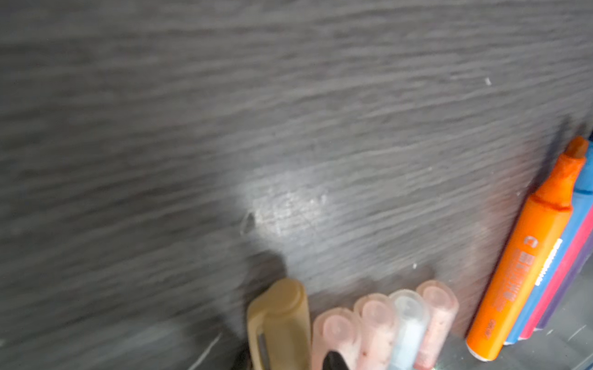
1. Distance of pixel (299, 369) from the lens, in m? Leave out the unit.
0.086
2. Distance of pixel (473, 12) from the lens, in m? Leave out the unit.
0.077
3. Distance of pixel (485, 28) from the lens, in m? Leave out the unit.
0.081
4. Distance of pixel (366, 269) from the lens, in m? Leave out the unit.
0.103
5. Distance of pixel (317, 172) from the lens, in m? Leave out the unit.
0.075
6. Distance of pixel (586, 62) from the lens, in m? Leave out the unit.
0.111
7. dist pixel (299, 369) to pixel (485, 28), in m? Leave out the unit.
0.098
